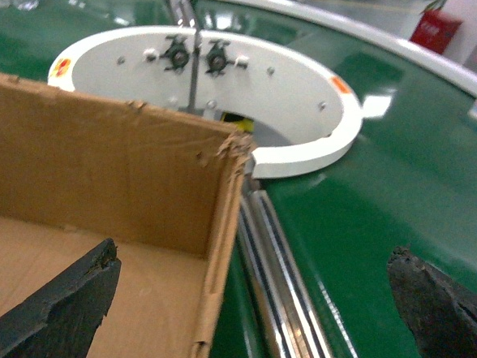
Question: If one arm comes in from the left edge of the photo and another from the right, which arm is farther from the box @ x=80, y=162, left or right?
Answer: Right

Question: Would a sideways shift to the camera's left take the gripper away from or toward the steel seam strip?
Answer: Away from

